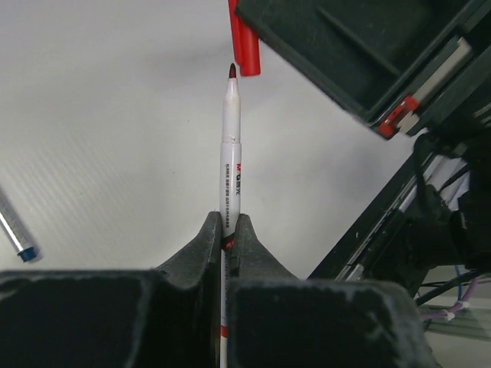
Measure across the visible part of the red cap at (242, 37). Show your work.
Actual size: about 1.2 cm
Endpoints: (233, 38), (257, 36)
Apparent size = sqrt((257 - 233)^2 + (38 - 36)^2) = 24 px
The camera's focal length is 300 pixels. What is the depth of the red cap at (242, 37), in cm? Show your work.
Depth = focal length * actual size / apparent size = 300 * 1.2 / 24 = 15.0 cm
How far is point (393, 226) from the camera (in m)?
0.387
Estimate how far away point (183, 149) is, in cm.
29.2
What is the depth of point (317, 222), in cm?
34.1
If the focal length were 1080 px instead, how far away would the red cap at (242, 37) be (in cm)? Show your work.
Depth = focal length * actual size / apparent size = 1080 * 1.2 / 24 = 54.0 cm
